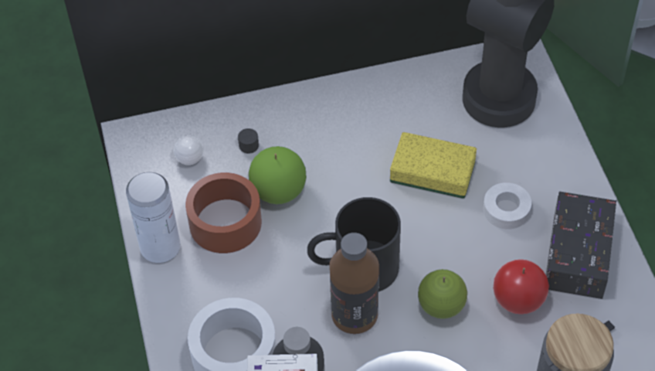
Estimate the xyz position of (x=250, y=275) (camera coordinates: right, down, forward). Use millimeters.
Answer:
(-99, 116, 1680)

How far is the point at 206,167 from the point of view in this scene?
1.784 meters

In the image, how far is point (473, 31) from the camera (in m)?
2.004

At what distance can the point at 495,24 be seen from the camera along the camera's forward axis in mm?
1672

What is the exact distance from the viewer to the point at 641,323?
1626 mm

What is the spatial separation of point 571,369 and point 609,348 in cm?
5.0

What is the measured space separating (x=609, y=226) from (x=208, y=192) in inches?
20.47

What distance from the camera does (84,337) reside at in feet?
8.728

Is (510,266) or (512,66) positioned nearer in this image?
(510,266)

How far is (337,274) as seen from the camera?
1539 mm

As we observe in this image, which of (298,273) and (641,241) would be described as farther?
(641,241)

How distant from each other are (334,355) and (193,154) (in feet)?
1.140

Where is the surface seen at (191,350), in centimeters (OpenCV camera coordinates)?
(-16.3, 19.7, 156.3)

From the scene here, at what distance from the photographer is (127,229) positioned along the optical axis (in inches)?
67.96

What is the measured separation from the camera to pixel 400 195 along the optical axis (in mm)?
1749

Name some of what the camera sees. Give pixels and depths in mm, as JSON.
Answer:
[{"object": "mug", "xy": [375, 231], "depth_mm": 1682}, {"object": "sponge", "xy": [432, 165], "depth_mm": 1739}]

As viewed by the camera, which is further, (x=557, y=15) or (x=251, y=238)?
(x=557, y=15)

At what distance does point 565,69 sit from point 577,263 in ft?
4.906
